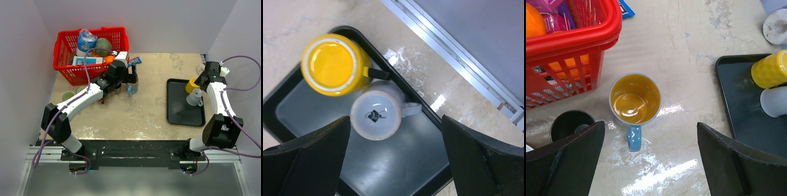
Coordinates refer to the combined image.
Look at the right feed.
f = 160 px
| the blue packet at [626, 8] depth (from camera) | 40.1 centimeters |
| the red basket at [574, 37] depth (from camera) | 11.9 centimeters |
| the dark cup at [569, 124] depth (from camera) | 28.5 centimeters |
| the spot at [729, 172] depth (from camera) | 8.3 centimeters |
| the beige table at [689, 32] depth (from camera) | 45.1 centimeters |
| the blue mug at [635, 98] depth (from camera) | 35.8 centimeters |
